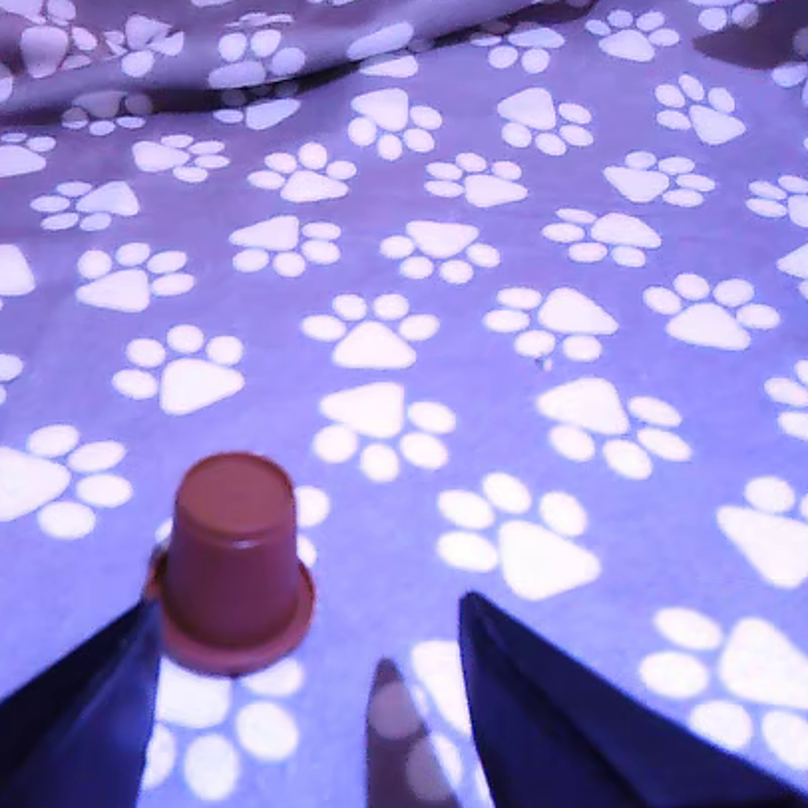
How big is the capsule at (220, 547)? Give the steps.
Actual span ≈ 3.8 cm
Opposite edges: (202, 459), (248, 673)
Span in the image = sqrt((248 - 202)^2 + (673 - 459)^2) = 219 px
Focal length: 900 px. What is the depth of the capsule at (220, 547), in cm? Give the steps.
Depth = focal length * actual span / span in the image = 900 * 3.8 / 219 = 15.6 cm
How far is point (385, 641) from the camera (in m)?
0.162
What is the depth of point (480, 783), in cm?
14.4
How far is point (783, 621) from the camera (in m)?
0.167
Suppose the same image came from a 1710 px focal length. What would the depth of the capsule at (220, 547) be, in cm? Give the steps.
Depth = focal length * actual span / span in the image = 1710 * 3.8 / 219 = 29.7 cm
